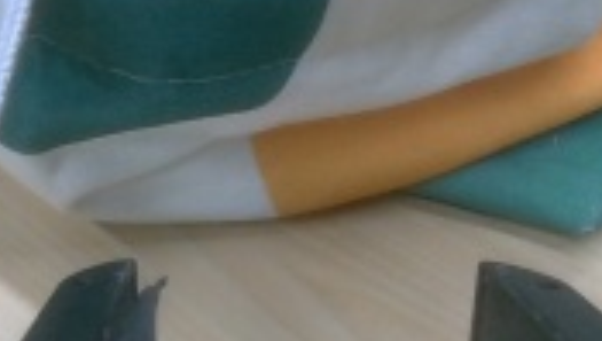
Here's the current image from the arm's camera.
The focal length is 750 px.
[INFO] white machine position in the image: no white machine in view
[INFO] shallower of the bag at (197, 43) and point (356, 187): the bag at (197, 43)
